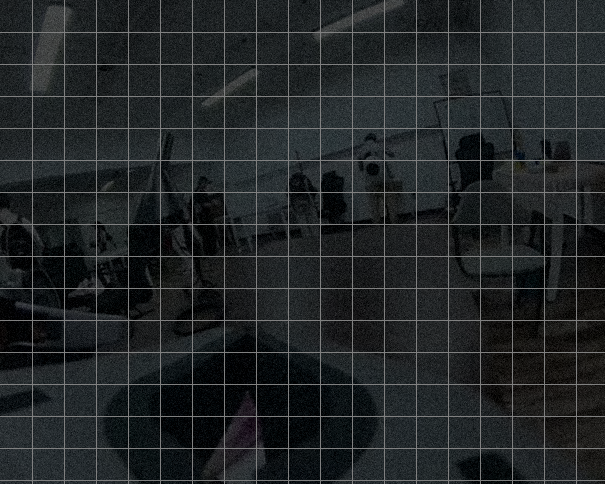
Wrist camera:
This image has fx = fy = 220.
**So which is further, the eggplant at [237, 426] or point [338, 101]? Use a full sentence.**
Comparing point [338, 101] and the eggplant at [237, 426], the more distant object is point [338, 101].

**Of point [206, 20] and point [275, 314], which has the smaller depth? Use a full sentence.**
Comparing point [206, 20] with point [275, 314], the nearer to the camera is point [275, 314].

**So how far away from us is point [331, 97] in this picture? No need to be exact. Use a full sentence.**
From where the picture was taken, point [331, 97] is about 3.6 meters away.

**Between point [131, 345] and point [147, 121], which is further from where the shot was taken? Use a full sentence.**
As for point [147, 121] and point [131, 345], the farther away is point [147, 121].

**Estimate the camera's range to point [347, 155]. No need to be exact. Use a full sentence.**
Point [347, 155] sits 3.9 meters from the camera.

